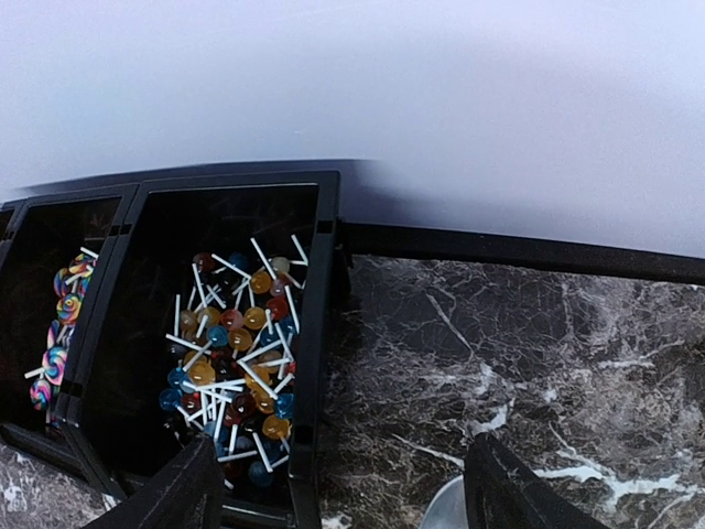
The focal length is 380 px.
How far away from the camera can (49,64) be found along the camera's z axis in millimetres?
167

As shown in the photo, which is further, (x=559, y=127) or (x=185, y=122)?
(x=185, y=122)

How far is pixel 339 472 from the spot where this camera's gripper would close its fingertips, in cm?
11.2

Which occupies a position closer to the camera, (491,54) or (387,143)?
(491,54)

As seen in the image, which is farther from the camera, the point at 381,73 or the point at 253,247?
the point at 253,247

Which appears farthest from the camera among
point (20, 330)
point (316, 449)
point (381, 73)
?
point (20, 330)

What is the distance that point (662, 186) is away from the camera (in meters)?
0.179

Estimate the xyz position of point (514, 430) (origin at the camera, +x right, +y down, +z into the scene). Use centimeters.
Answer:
(9.9, 9.4, 18.6)

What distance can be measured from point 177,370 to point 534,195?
0.248 metres

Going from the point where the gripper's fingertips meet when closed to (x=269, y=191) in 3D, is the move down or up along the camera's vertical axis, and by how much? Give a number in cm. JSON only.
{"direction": "up", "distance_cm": 9.0}

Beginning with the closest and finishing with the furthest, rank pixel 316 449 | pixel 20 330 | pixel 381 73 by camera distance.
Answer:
pixel 316 449
pixel 381 73
pixel 20 330

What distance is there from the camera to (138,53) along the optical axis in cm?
16.4

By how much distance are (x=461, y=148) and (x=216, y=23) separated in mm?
145

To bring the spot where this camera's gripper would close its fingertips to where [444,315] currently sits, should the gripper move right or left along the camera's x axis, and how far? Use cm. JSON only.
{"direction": "right", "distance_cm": 6.3}

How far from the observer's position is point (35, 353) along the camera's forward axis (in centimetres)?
21.4

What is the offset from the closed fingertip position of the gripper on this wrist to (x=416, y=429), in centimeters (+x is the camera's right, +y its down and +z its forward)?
(4.1, 4.0, 10.1)

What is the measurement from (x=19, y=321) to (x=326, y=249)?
233 mm

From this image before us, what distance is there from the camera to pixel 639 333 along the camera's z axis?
200 millimetres

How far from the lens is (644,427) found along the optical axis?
170 millimetres

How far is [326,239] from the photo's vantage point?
0.165 m

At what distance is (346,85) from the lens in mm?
175

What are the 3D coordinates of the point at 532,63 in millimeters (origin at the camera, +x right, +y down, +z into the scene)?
(88, -93, 142)

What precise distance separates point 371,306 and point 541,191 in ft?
0.428

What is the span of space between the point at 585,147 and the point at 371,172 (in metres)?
0.129

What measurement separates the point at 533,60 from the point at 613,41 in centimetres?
4.1

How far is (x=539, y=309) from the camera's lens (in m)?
0.219

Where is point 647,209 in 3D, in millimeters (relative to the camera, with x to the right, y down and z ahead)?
(211, -38, 200)
